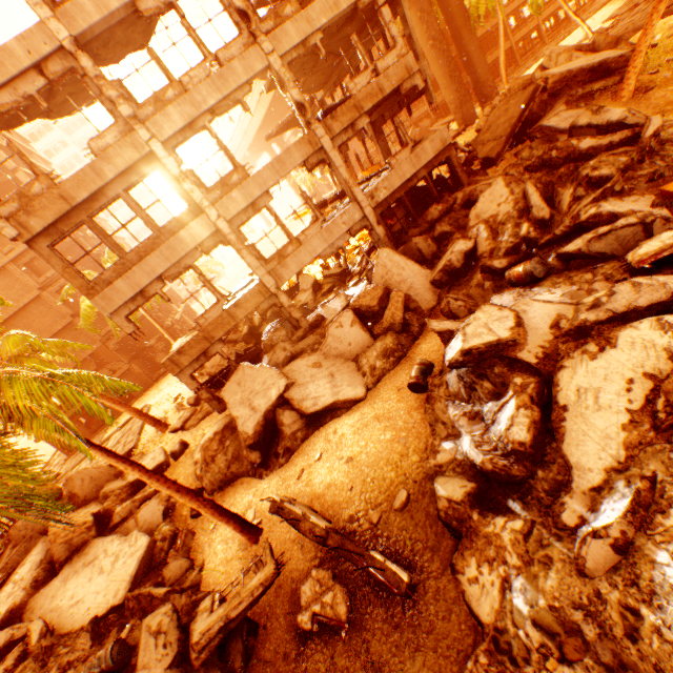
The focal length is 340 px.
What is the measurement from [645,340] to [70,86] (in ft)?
56.0

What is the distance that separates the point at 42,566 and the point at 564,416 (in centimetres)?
1663

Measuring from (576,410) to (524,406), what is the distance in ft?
2.46

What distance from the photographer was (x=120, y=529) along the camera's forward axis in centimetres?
1235

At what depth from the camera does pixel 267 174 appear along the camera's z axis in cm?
1223

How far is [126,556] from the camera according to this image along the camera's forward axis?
10961 millimetres

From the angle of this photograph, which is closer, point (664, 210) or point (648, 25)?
point (664, 210)

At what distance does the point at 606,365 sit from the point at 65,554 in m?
16.6

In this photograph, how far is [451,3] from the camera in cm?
2600

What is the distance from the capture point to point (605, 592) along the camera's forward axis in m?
4.07

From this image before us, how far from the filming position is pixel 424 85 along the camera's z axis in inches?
539

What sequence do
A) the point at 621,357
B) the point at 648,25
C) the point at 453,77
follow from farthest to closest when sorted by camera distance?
the point at 453,77, the point at 648,25, the point at 621,357

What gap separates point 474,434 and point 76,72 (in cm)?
1459

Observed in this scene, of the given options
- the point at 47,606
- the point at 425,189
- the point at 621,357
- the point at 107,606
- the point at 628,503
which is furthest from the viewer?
the point at 425,189

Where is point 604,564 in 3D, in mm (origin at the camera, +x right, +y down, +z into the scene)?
(3299, 2807, 4148)

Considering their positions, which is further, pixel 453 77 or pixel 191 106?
pixel 453 77

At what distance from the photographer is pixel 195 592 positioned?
9016 mm

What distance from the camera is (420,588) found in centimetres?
586

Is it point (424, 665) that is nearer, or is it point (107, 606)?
point (424, 665)

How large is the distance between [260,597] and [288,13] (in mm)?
17087

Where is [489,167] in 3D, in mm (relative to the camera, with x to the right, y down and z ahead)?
(7509, -8284, 16516)

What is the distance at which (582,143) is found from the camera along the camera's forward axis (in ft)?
33.2

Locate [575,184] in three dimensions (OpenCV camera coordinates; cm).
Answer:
(619, -393, 871)
